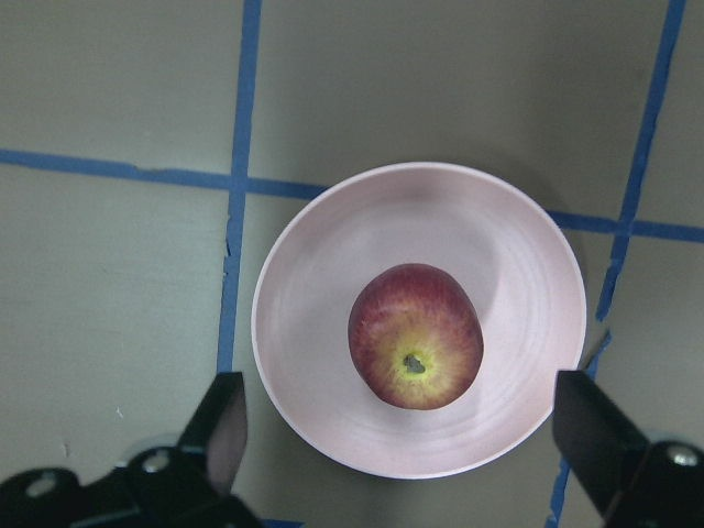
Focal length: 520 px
Could you tell me the width of the plate? About 7.6 in, judging by the image.
Could you tell me the width of the apple? About 2.7 in, judging by the image.
The apple and the plate: which one is nearer to the camera? Looks like the apple.
